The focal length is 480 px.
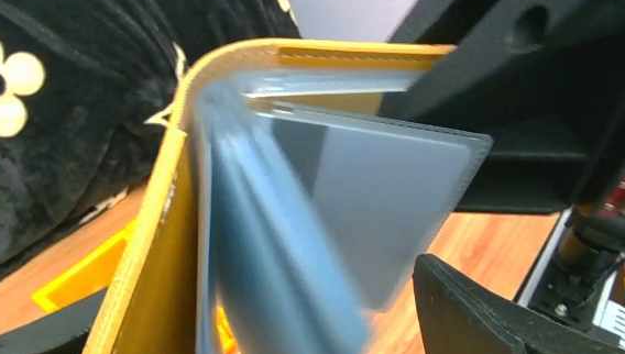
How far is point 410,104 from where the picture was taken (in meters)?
0.116

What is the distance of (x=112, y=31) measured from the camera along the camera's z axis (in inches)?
23.55

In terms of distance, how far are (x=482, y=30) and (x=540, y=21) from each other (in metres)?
0.012

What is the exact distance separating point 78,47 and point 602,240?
0.649 meters

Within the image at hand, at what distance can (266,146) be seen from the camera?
0.323 feet

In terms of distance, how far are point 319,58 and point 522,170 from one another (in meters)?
0.068

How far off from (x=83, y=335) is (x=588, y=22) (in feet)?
0.354

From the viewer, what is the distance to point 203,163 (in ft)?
0.307

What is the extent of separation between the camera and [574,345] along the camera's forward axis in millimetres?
77

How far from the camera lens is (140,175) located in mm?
672

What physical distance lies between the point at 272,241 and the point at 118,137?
580mm

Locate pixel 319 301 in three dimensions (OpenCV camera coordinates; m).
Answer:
(0.001, 0.022, 0.083)

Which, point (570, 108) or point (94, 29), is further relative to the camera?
point (94, 29)

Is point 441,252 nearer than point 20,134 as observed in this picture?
No

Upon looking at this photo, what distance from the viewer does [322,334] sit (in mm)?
84

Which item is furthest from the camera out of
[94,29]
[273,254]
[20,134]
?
[94,29]

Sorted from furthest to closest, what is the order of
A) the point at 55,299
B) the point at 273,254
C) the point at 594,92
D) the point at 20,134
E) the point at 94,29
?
1. the point at 94,29
2. the point at 20,134
3. the point at 55,299
4. the point at 594,92
5. the point at 273,254

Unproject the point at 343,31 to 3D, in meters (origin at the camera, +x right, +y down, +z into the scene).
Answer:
(0.067, -0.312, 1.035)

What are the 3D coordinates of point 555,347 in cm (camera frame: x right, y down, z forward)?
(3.8, 2.7, 7.4)

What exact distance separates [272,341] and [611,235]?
0.542 m

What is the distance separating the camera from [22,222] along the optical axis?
56.8cm

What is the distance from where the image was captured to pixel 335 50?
0.368ft

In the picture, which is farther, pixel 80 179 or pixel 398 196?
pixel 80 179
